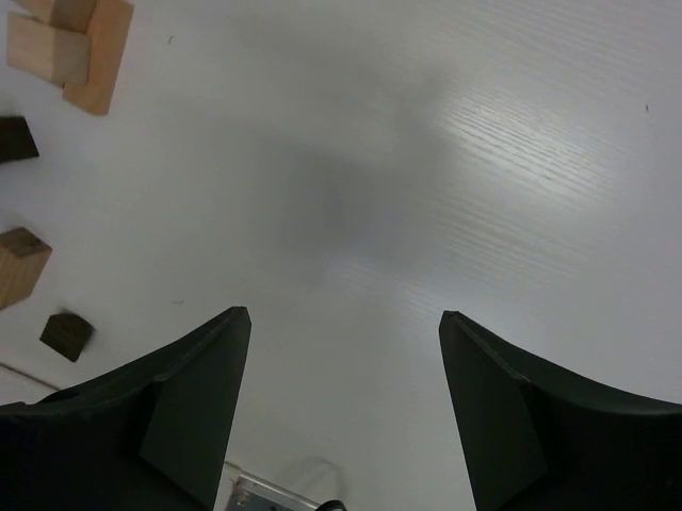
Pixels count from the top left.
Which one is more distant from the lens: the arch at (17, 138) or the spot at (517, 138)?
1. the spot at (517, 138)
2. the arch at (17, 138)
2
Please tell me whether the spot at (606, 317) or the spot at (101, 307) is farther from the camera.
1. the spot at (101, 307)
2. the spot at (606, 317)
1
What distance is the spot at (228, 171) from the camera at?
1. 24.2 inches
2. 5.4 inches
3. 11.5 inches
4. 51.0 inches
3
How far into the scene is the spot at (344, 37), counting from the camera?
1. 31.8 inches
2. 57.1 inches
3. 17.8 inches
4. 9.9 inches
4
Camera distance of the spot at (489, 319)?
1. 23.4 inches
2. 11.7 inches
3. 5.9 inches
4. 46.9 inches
2
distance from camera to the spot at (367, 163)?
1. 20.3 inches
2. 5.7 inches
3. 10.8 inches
3
